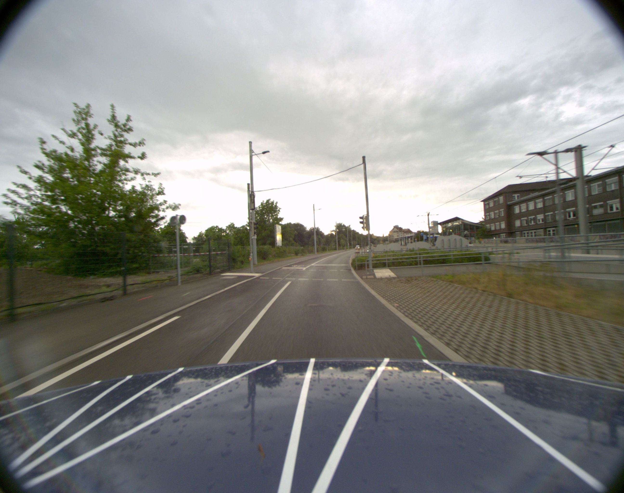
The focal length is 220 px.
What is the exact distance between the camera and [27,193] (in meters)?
14.4

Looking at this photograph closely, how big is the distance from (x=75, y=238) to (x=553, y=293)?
2378 cm

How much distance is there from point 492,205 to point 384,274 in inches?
3249

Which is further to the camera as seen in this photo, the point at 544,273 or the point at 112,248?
the point at 112,248

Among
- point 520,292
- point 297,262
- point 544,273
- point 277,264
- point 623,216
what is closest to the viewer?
point 520,292

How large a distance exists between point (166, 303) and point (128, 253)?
11258 millimetres

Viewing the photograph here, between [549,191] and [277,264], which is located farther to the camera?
[549,191]

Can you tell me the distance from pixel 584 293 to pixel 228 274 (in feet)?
46.9

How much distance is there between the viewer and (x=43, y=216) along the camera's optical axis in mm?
13520

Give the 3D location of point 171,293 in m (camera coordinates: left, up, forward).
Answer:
(5.20, -1.64, 8.06)

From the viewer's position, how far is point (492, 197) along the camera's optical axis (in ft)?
232

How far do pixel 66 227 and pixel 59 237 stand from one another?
178cm

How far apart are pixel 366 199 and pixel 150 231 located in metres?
14.5

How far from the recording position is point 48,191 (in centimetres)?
1514

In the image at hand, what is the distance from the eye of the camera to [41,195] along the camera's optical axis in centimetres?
1503

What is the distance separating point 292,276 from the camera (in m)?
12.6

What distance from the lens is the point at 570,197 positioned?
1809 inches

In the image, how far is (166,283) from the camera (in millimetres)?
9940

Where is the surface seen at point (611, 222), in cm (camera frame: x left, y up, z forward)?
(-5221, 468, 3830)

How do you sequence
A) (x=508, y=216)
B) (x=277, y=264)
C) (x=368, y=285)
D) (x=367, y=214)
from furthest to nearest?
1. (x=508, y=216)
2. (x=277, y=264)
3. (x=367, y=214)
4. (x=368, y=285)

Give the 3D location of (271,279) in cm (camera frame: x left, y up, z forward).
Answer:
(217, -159, 1134)

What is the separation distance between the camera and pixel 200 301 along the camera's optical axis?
679 centimetres

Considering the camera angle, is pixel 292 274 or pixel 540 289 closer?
pixel 540 289
